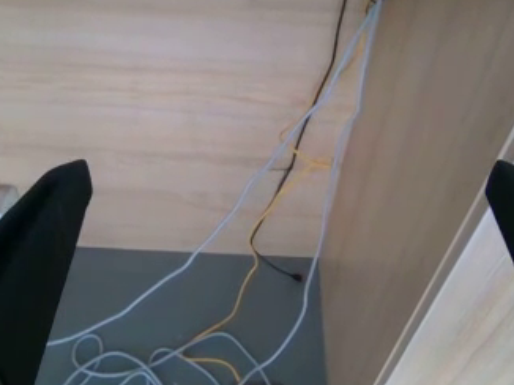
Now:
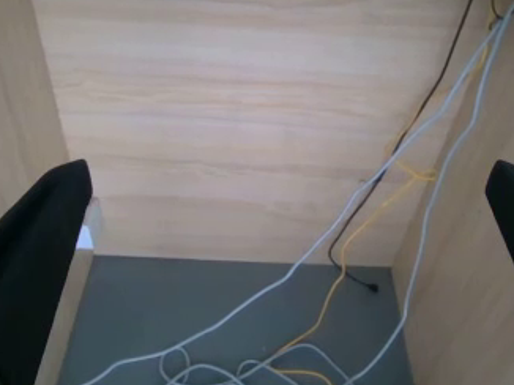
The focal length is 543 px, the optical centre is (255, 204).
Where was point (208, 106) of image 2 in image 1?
[108, 93]
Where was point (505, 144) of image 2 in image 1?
[381, 129]
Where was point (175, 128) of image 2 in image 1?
[80, 115]
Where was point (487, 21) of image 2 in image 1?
[364, 6]
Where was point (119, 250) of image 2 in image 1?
hidden
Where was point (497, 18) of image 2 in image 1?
[372, 2]
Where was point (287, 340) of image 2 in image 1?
[203, 328]
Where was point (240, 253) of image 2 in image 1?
[165, 242]
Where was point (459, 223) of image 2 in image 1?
[354, 211]
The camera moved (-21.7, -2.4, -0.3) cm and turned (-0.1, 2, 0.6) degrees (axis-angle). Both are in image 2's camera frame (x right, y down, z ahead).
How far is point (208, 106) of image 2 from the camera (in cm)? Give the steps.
Match in image 1: (108, 93)
Lens distortion: small
Without the rotation = (108, 93) rotated by (0.1, -2, -0.6) degrees = (86, 93)
Shift in x = 86 - 208 = -122 px
Pixels from centre = 86 - 255 = -169 px
Depth = (focal length * move right - pixels from centre * move ahead) / shift = (543 * (-21.7) - (-169) * (-0.3)) / (-122) = (-11783.1 - 50.7) / (-122) = -11833.8 / (-122) = 97.0 cm
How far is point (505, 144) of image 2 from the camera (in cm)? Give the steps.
Match in image 1: (381, 129)
Lens distortion: small
Without the rotation = (381, 129) rotated by (0.1, -2, -0.6) degrees = (360, 127)
Shift in x = 360 - 505 = -145 px
Pixels from centre = 360 - 255 = 105 px
Depth = (focal length * move right - pixels from centre * move ahead) / shift = (543 * (-21.7) - 105 * (-0.3)) / (-145) = (-11783.1 - (-31.5)) / (-145) = -11751.6 / (-145) = 81.0 cm
